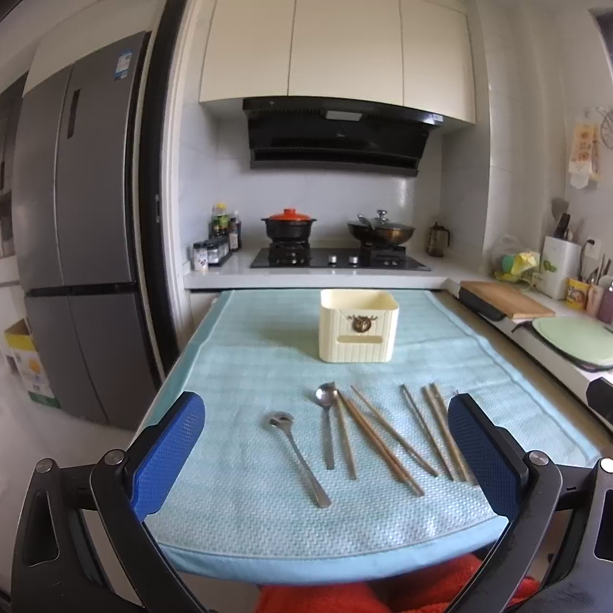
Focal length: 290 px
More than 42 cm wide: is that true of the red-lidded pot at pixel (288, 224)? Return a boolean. false
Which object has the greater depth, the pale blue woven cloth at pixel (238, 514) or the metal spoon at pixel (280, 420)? the metal spoon
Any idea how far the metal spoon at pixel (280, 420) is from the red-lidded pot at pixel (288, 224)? 94.3 cm
